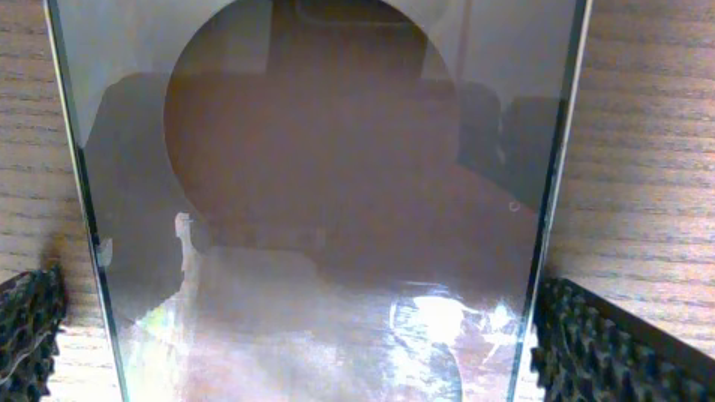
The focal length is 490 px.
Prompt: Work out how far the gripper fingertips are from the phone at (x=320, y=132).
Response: About 3.6 cm

